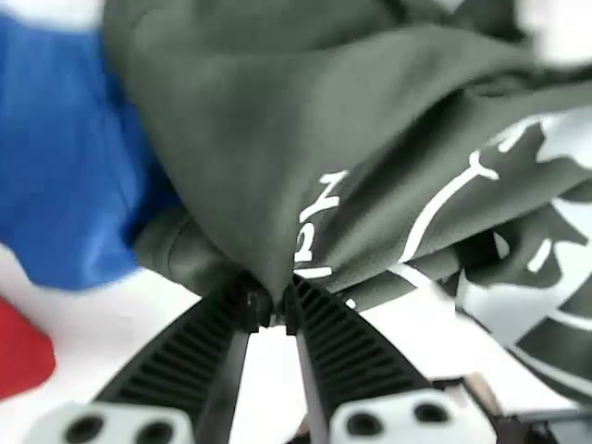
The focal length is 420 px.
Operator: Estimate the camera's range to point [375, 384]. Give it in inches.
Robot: Approximately 3.3 in.
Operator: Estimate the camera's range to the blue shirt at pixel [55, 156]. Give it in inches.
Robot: Approximately 5.0 in.
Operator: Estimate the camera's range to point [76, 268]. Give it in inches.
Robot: Approximately 5.4 in.
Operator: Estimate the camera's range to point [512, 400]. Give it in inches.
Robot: Approximately 10.4 in.
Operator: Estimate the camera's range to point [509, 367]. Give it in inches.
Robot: Approximately 9.6 in.
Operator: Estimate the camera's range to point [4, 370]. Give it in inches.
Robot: Approximately 7.3 in.
